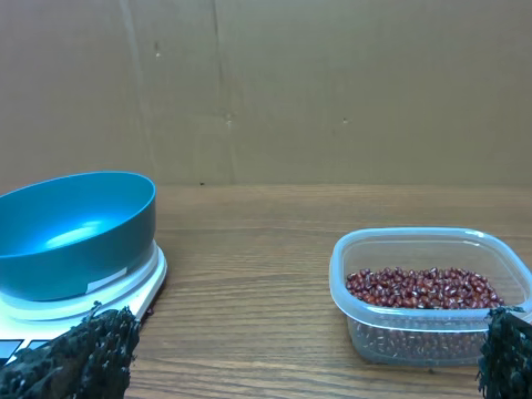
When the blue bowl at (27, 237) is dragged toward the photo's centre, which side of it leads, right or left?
right
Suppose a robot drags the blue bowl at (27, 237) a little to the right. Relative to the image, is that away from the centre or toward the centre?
toward the centre
